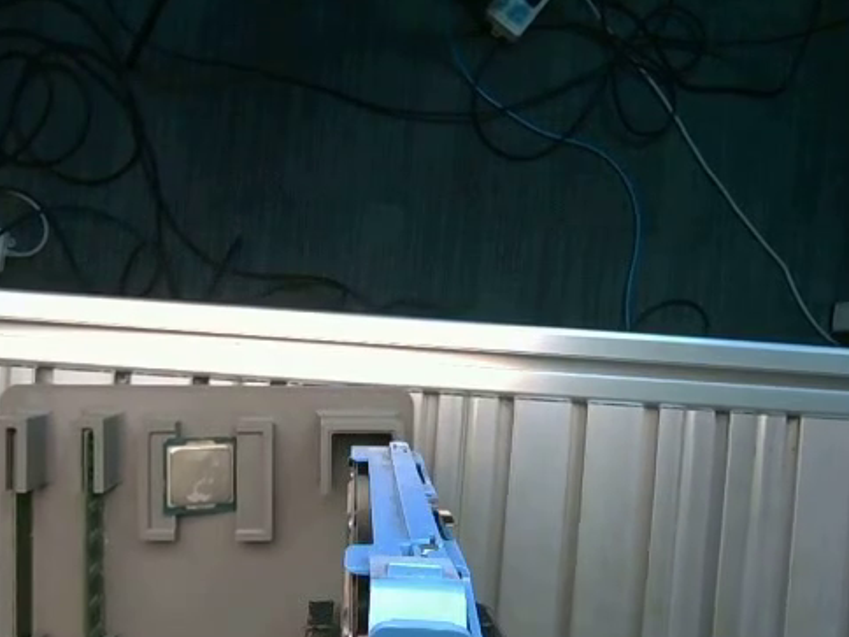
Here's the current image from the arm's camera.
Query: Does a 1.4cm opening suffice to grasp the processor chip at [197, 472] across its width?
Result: No
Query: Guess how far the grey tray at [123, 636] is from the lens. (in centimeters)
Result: Its depth is about 34.9cm.
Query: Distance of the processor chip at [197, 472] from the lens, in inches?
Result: I'd say 13.4in.
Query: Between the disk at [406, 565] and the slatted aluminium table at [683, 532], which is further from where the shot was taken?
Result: The slatted aluminium table lies farther out.
